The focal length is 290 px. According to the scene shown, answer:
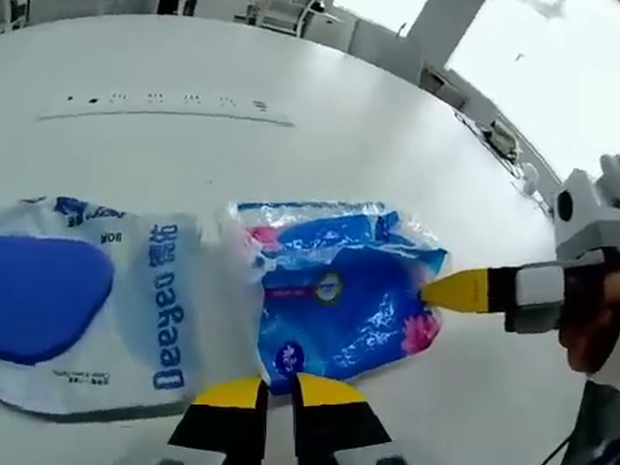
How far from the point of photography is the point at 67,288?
10.3 cm

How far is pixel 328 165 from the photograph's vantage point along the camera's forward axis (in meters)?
0.292

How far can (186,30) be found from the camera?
1.505ft

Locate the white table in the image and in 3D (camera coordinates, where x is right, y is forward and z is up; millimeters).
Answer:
(244, 159), at (-57, 242, 66)

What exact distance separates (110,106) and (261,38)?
1.665 ft

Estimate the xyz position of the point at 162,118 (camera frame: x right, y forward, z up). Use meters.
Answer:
(-0.140, 0.234, 0.114)

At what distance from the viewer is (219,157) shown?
0.755 feet

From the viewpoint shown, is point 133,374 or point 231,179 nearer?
point 133,374

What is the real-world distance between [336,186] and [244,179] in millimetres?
93

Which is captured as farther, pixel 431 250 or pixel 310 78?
pixel 310 78

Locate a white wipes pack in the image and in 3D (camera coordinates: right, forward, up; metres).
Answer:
[65, 301], at (-0.120, 0.098, -0.033)

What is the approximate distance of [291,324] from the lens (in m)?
0.124

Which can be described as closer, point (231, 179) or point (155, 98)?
point (231, 179)

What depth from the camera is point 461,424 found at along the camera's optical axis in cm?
16.7

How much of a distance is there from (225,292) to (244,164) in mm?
123

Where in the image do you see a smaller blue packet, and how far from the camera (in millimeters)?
(346, 294), 151 millimeters

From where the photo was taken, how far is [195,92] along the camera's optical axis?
0.943 ft

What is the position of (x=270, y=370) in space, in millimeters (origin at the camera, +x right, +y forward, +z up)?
(-16, 110, -59)

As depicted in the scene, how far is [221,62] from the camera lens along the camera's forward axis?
0.378 m

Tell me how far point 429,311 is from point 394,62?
1.358 metres
